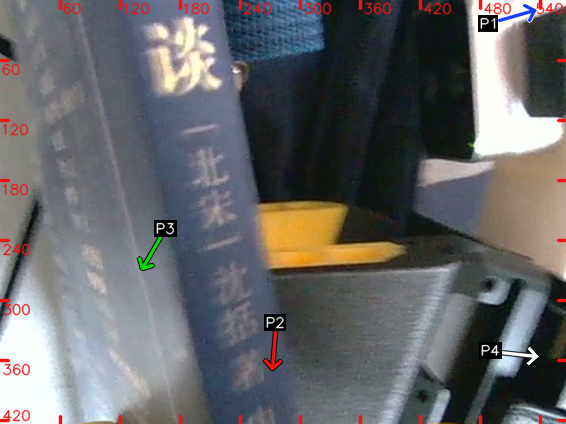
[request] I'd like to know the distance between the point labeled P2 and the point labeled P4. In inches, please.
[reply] Roughly 3.4 in.
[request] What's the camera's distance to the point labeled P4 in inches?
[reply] The depth is 4.9 in.
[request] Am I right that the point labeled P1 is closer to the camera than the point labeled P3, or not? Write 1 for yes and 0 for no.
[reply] 0
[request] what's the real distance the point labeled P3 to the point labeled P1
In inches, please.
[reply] About 4.5 in, straight-line.
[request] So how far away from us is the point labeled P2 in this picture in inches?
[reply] Roughly 2.3 in from the viewpoint.
